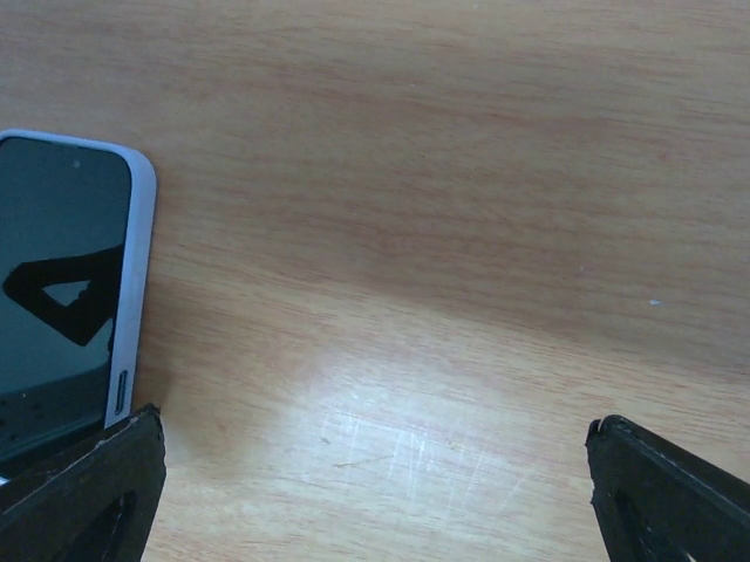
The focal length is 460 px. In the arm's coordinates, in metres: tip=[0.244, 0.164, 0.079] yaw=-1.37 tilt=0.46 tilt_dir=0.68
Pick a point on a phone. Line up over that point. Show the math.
Phone: at (76, 196)
Going straight down, the gripper lands at: (420, 363)
Error right in the image ~ -0.133 m
Error up in the image ~ 0.063 m
Image right, in the arm's axes = (cos(yaw), sin(yaw)) = (cos(-1.37), sin(-1.37)) = (0.199, -0.980)
Image up, in the arm's axes = (-sin(yaw), cos(yaw)) = (0.980, 0.199)
Move = error right * image right + error up * image up = -0.133 * (0.199, -0.980) + 0.063 * (0.980, 0.199) = (0.035, 0.143) m
Target = tip + move = (0.244, 0.164) + (0.035, 0.143) = (0.279, 0.307) m
Distance to move = sqrt(0.035**2 + 0.143**2) = 0.147 m
Lined up to begin with (within 0.02 m)? 0.147 >= 0.02, so no
